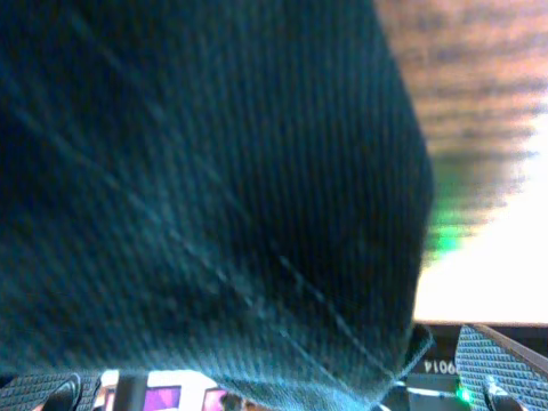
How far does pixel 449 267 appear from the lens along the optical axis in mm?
96

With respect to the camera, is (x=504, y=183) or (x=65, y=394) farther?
(x=65, y=394)

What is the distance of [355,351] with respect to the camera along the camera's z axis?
68 millimetres

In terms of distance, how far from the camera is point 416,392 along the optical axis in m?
0.221

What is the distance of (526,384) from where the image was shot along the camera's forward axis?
69 millimetres

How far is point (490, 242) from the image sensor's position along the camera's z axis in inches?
3.01

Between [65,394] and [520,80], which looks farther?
[65,394]

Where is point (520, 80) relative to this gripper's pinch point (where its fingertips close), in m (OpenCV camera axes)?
(0.020, -0.046, -0.061)

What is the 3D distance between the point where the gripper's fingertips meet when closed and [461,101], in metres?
0.075

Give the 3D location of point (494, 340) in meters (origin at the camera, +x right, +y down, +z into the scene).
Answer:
(0.048, 0.030, 0.079)

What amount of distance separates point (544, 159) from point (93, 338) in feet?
0.230

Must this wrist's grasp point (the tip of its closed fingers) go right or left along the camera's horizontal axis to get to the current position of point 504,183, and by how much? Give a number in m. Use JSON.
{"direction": "right", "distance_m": 0.030}

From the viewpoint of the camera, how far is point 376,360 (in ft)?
0.235

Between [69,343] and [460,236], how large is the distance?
0.074 m

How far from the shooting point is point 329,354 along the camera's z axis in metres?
0.067

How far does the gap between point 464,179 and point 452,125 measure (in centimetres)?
1.5

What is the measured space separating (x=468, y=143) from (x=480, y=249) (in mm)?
47

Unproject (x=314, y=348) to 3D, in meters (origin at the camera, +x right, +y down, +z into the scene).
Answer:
(0.007, 0.026, 0.066)

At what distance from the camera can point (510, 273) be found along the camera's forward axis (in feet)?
0.323

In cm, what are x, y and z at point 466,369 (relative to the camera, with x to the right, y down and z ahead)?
(4.8, 4.1, 9.0)

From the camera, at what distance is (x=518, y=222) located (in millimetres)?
66
